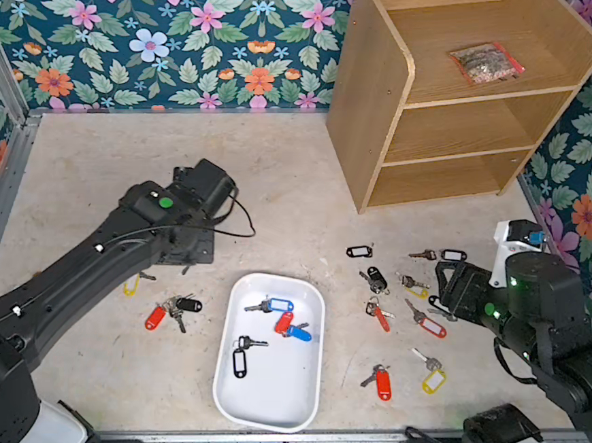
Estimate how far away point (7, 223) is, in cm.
103.0
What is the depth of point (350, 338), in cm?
88.6
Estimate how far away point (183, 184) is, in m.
0.639
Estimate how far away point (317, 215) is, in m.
1.046
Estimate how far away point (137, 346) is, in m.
0.878
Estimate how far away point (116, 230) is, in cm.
53.1
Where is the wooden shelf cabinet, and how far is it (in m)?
(402, 116), 0.814 m
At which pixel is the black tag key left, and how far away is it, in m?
(176, 306), 0.909 m
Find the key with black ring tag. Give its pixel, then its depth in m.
(377, 283), 0.938 m
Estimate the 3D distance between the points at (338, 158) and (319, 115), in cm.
13.6
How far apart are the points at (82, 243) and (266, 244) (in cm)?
54.3
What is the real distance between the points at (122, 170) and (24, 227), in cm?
24.0
